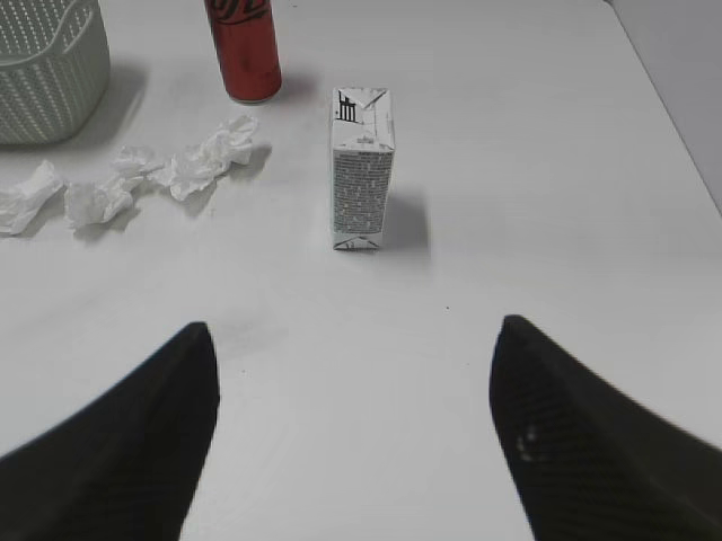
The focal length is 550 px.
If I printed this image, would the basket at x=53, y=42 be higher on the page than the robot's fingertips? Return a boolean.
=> True
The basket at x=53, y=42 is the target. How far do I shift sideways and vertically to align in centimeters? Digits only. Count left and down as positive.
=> +22.5, -4.2
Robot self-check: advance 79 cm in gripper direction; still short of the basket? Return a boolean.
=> False
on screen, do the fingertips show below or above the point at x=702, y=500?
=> Above
